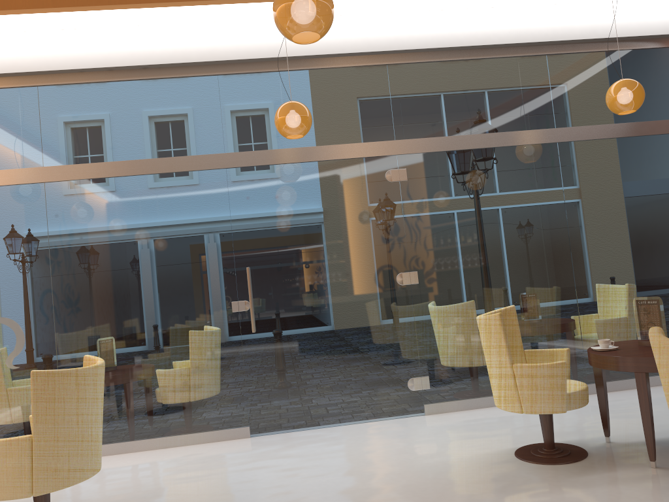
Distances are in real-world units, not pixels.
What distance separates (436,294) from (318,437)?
5.66 feet

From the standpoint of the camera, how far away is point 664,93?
19.5 ft

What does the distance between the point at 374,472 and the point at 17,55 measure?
4.72m

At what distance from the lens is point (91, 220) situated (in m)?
5.29

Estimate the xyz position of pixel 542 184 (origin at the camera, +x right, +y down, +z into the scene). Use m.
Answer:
(2.06, -0.66, 5.74)

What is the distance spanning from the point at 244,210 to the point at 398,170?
5.02 feet

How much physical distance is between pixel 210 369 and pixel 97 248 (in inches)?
59.4

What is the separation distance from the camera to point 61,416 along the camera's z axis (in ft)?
10.4

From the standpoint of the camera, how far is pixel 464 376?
5.53 metres

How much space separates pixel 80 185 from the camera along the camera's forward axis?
5.30 m

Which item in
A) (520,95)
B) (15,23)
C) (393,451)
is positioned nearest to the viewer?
(393,451)

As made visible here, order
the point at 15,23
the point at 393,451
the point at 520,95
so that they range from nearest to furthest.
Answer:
the point at 393,451, the point at 15,23, the point at 520,95

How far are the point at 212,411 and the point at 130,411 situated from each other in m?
0.72

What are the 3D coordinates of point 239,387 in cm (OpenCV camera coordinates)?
(-87, 125, 532)

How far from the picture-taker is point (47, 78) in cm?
533

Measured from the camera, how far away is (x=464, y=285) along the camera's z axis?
5594 millimetres

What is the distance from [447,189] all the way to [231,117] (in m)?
2.19

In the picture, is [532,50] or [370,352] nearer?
[370,352]

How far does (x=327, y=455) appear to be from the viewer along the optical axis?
4482mm

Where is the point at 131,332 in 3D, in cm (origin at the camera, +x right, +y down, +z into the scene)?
(-184, 74, 526)

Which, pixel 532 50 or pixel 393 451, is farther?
pixel 532 50

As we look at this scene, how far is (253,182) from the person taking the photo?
5463 mm
